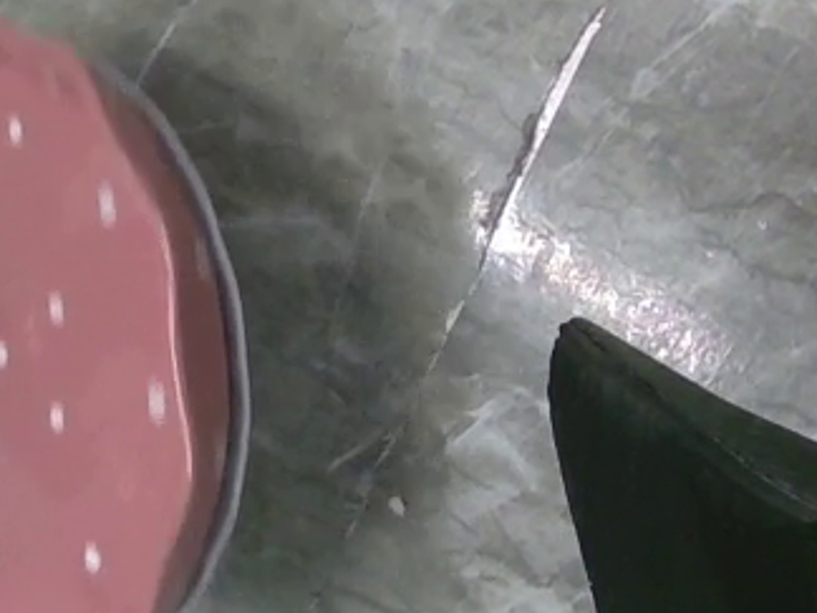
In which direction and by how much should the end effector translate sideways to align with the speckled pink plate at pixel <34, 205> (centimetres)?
6.7 cm left to line up with the speckled pink plate at pixel <34, 205>.

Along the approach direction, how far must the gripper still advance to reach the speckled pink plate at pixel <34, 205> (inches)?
3.7 in more.

